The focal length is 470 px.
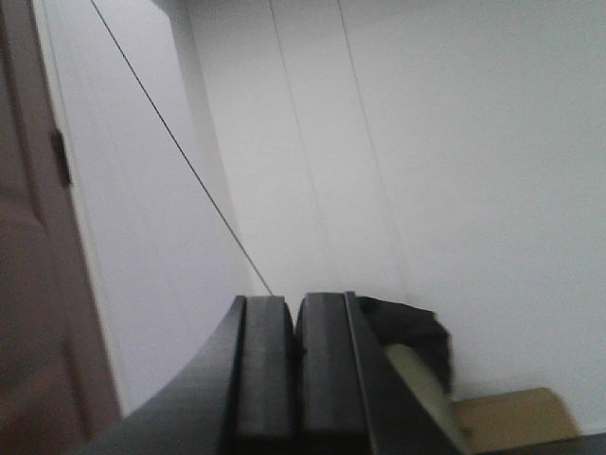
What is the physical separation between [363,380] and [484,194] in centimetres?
200.5

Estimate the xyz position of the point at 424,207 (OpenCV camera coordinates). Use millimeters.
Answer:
(561, 3, 1986)

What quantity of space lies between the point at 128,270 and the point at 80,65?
0.496 meters

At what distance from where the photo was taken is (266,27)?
84.52 inches

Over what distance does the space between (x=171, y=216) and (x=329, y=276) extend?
87.9 cm

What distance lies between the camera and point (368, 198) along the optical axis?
2.034 metres

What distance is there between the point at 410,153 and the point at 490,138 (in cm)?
31.9

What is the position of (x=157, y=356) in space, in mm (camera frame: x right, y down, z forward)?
(-341, 382, 1196)

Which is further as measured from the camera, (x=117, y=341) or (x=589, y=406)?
(x=589, y=406)

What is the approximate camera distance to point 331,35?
2072mm

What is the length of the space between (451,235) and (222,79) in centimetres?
123.9

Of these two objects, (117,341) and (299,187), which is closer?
(117,341)

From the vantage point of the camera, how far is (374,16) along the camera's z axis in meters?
2.030

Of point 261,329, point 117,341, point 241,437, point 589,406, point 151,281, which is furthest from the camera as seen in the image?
point 589,406

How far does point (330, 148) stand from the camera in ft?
6.772

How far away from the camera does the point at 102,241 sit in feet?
3.427

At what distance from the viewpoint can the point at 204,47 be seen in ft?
7.203

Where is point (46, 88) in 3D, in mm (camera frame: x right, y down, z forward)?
(-502, -241, 967)

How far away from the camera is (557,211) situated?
186.9 cm

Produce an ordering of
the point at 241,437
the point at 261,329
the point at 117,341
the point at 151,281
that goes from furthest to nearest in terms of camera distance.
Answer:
the point at 151,281
the point at 117,341
the point at 261,329
the point at 241,437

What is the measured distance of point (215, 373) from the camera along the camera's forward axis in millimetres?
87

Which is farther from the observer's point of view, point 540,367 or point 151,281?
point 540,367

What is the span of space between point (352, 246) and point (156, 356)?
1073 mm
